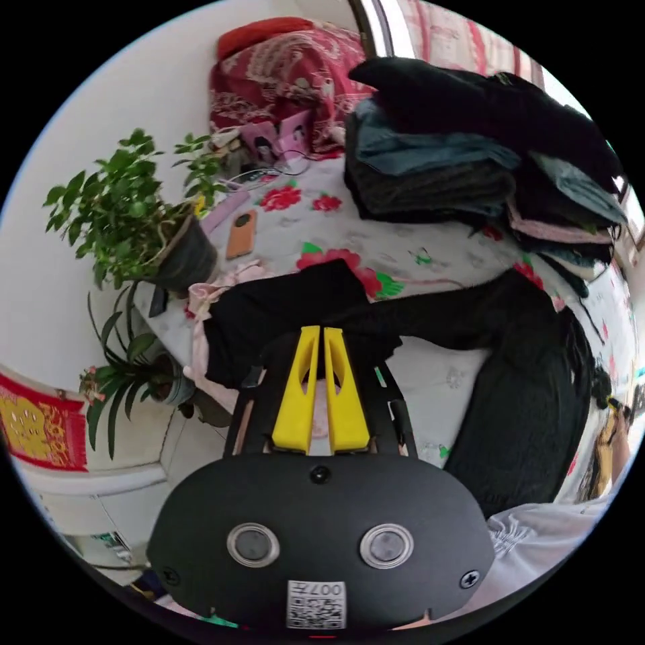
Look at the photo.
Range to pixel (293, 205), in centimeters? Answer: ~45.5 centimeters
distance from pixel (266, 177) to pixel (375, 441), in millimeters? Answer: ~767 millimeters
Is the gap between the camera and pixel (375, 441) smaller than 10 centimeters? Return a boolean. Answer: true
